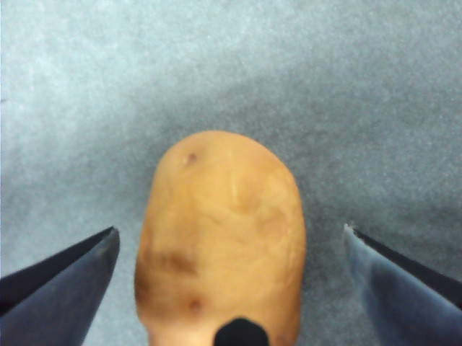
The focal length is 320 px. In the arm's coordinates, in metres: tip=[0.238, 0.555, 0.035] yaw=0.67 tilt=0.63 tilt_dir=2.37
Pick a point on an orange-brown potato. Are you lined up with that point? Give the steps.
Orange-brown potato: pixel (224, 238)
Going straight down, the gripper lands at: (236, 234)
Offset right in the image ~ 0.000 m
Offset up in the image ~ -0.003 m
Image right, in the arm's axes = (cos(yaw), sin(yaw)) = (cos(0.67), sin(0.67)) = (0.784, 0.621)
Image up, in the arm's axes = (-sin(yaw), cos(yaw)) = (-0.621, 0.784)
Move = offset right * image right + offset up * image up = 0.000 * (0.784, 0.621) + (-0.003) * (-0.621, 0.784) = (0.002, -0.002) m
Target = tip + move = (0.238, 0.555) + (0.002, -0.002) = (0.240, 0.553) m
Length of the move = sqrt(0.002**2 + (-0.002)**2) = 0.003 m
Lined up (within 0.02 m)? 0.003 < 0.02, so yes
